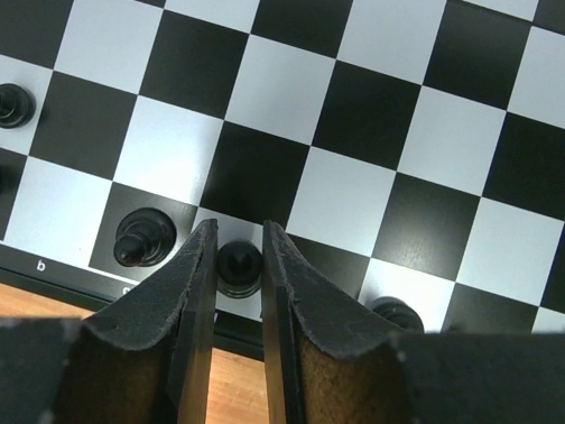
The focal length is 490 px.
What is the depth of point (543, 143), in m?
0.171
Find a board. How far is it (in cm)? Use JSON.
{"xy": [387, 48], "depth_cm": 17.0}
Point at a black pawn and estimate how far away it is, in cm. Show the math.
Position in the image: (144, 239)
Edge pixels: (145, 208), (145, 266)
Span in pixels = 266 - 208 = 58 px
Physical span ≈ 2.0 cm
Depth = focal length * physical span / span in pixels = 490 * 2.0 / 58 = 16.9 cm
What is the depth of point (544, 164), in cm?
17.1
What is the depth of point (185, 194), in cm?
17.0
